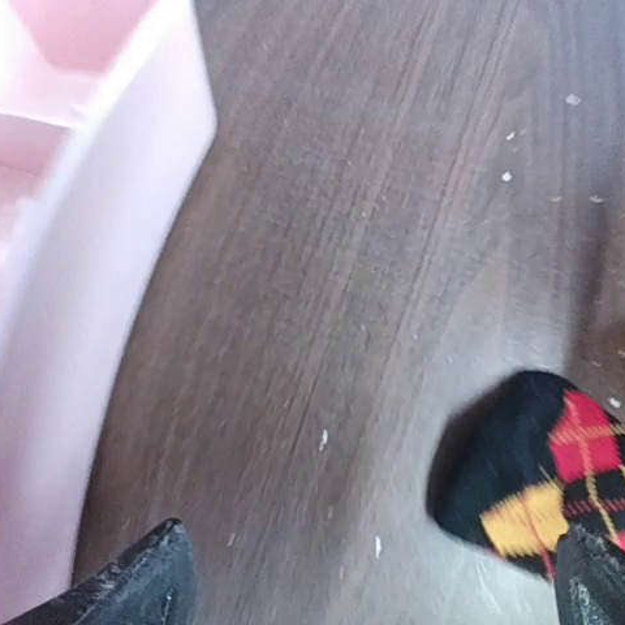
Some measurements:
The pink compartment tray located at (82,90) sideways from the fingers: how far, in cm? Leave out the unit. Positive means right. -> -14.2
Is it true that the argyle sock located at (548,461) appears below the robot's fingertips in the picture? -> nope
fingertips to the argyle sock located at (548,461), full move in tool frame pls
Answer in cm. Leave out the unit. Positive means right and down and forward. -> [6.7, 2.5, 5.7]
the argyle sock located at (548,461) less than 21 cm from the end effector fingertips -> yep
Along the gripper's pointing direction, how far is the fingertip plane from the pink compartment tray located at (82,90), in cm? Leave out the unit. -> 12.8
